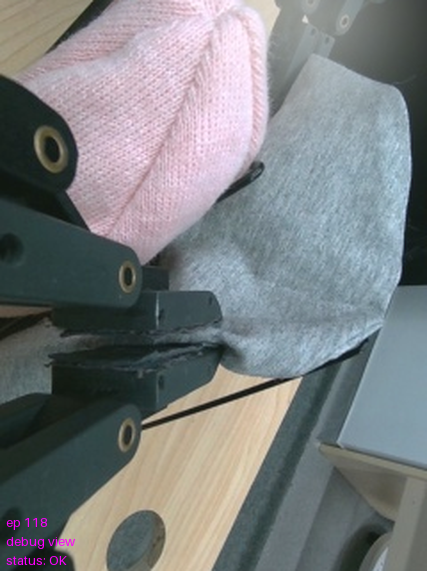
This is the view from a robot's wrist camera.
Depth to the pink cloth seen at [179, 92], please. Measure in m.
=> approx. 0.101 m
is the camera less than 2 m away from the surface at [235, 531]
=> yes
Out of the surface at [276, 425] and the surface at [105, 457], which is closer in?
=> the surface at [105, 457]
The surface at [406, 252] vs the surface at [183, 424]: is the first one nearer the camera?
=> no
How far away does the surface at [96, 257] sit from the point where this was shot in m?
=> approx. 0.061 m
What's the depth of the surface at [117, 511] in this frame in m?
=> approx. 0.272 m
